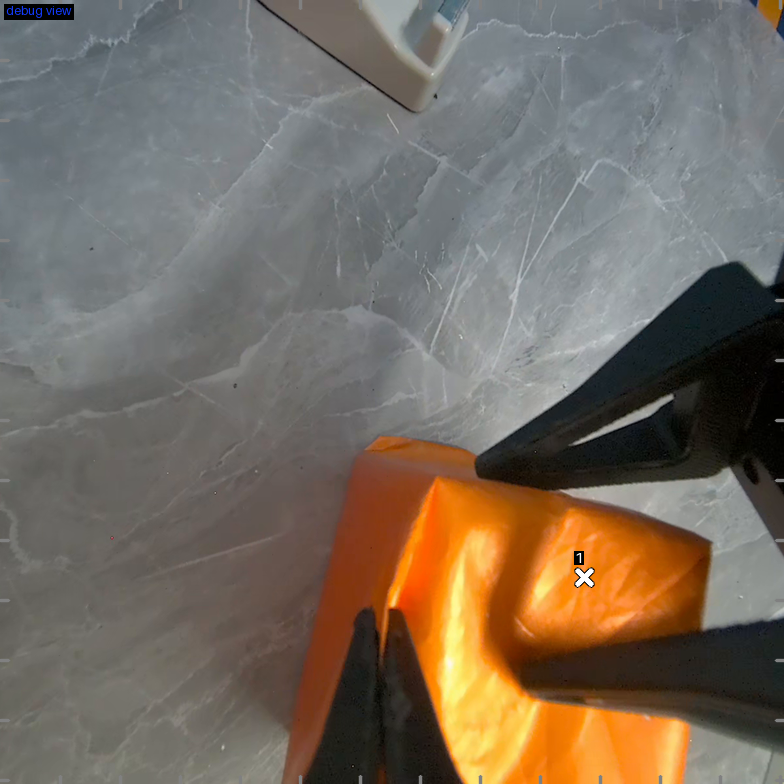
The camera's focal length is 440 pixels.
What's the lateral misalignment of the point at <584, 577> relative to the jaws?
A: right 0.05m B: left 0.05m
A
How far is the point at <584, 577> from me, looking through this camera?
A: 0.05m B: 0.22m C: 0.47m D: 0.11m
D
